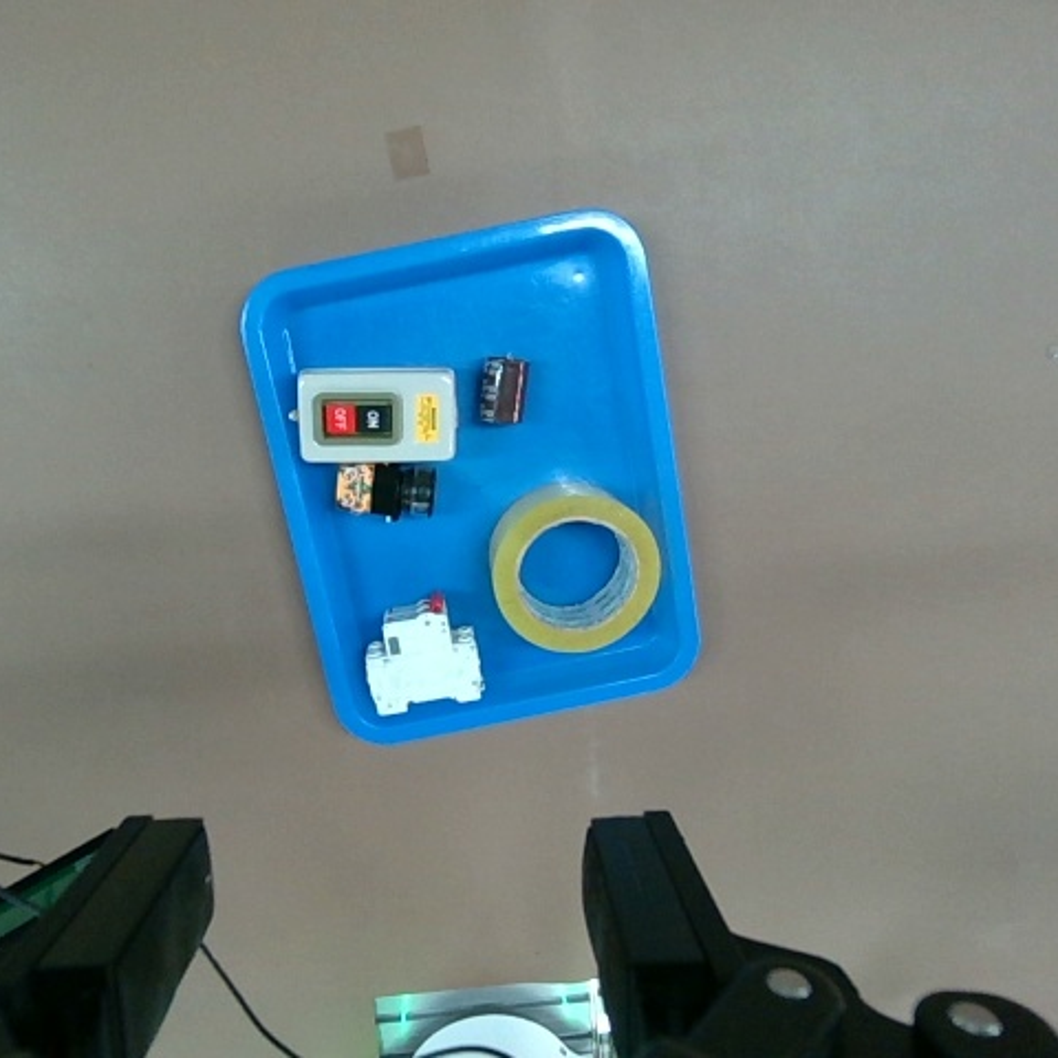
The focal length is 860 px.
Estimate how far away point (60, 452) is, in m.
0.59
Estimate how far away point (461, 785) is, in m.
0.66
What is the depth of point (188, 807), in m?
0.65
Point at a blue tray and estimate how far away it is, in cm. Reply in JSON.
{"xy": [270, 331], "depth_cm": 55.2}
